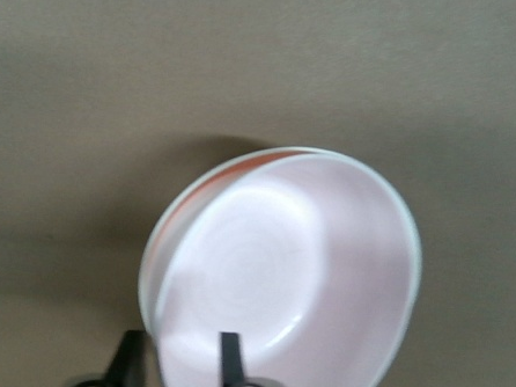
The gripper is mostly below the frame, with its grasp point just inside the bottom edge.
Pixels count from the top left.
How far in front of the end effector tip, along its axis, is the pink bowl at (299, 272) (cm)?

Still 4.2 cm.

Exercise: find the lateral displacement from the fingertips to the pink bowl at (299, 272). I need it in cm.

That's 5.1 cm right.

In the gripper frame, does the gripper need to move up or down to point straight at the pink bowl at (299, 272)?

The gripper should go up.

